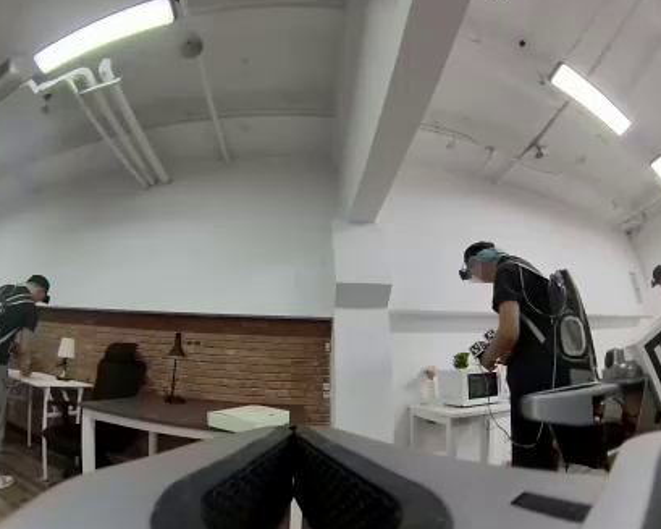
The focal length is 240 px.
**Question:** Which is nearer to the camera, would you say: the folder at <248, 418> or the spot at pixel <406, 397>?
**Answer:** The folder at <248, 418>

**Question:** what is distance of the spot at pixel <327, 224> to the camera
(in cm) No need to be exact. Spell it out.
**Answer:** Two hundred eighteen centimetres

**Question:** Can you tell how far the spot at pixel <151, 188> is from the camera, in cm? No need to be exact. Spell it out.
**Answer:** Two hundred ten centimetres

**Question:** What distance separates the spot at pixel <259, 238> from the camera, in cm? No need to be exact. Spell it out.
**Answer:** Two hundred two centimetres

**Question:** Is the spot at pixel <97, 144> in front of the spot at pixel <172, 377>, as seen from the camera?
**Answer:** No

**Question:** Tell me how far it is between the folder at <248, 418> and the spot at pixel <259, 238>. (in cm) No need to be exact. Spell it out.
**Answer:** One hundred forty-nine centimetres

**Question:** please estimate depth for the spot at pixel <81, 194>
(in cm) No need to be exact. Spell it out.
**Answer:** One hundred ninety-eight centimetres

